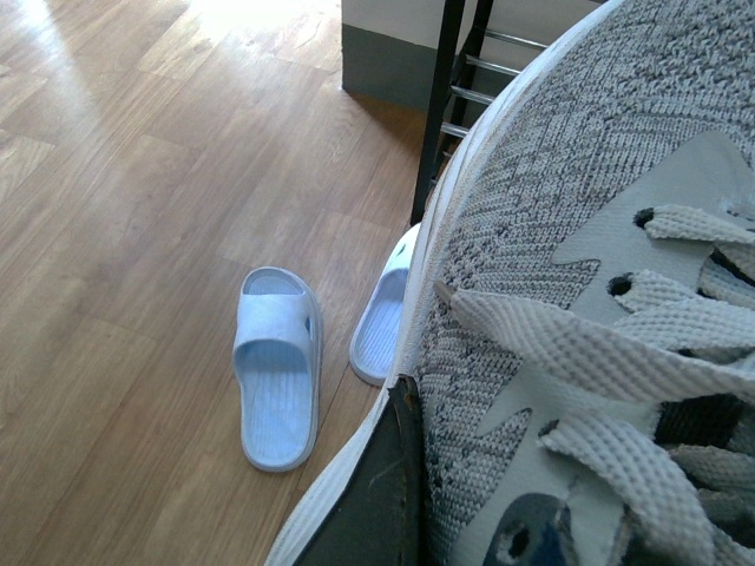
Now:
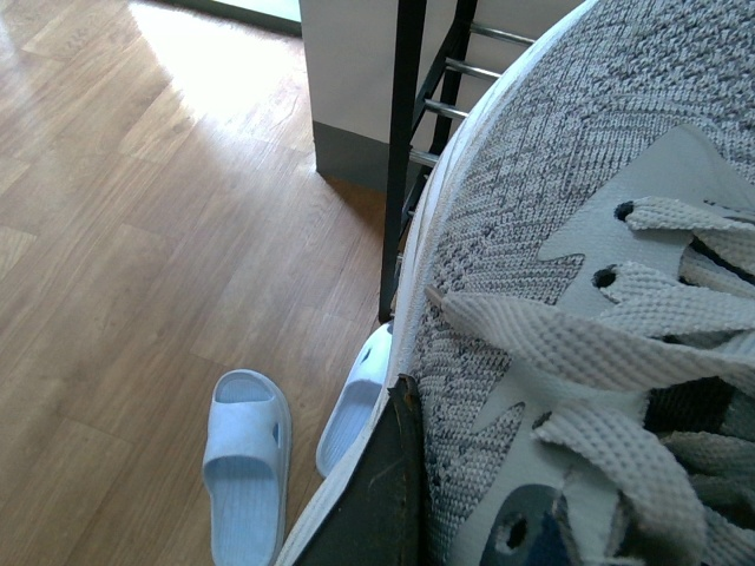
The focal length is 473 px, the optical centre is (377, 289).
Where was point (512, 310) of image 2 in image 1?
[525, 312]
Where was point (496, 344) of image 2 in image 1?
[505, 346]
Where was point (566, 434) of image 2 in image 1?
[574, 445]
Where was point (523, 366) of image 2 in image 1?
[532, 370]
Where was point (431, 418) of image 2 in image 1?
on the gripper
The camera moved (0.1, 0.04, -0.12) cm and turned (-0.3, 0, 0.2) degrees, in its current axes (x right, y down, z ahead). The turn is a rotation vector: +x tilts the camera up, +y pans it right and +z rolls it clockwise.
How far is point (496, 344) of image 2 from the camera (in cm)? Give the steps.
Same point in image 1: (505, 346)
Lens distortion: small
Corrected for the turn = (505, 346) rotated by (0.3, 0, -0.2) degrees = (505, 343)
Disparity in x = 505 - 496 = 9 px, too small to triangulate
Depth by eye ≈ 7.6 cm
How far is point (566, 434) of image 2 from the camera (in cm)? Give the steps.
Same point in image 1: (574, 445)
Lens distortion: small
Corrected for the turn = (574, 445) rotated by (0.3, 0, -0.2) degrees = (574, 442)
Disparity in x = 574 - 566 = 8 px, too small to triangulate
Depth by eye ≈ 6.4 cm
